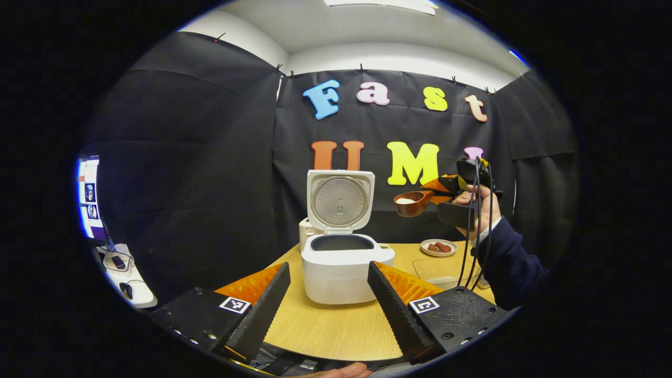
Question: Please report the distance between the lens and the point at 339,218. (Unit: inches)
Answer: 23 in

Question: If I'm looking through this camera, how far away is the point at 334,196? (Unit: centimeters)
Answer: 55 cm

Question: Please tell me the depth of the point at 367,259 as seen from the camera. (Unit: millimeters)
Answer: 313 mm

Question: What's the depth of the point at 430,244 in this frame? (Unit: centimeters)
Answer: 70 cm

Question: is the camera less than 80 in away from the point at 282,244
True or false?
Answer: true

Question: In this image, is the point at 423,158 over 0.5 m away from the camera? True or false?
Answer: true

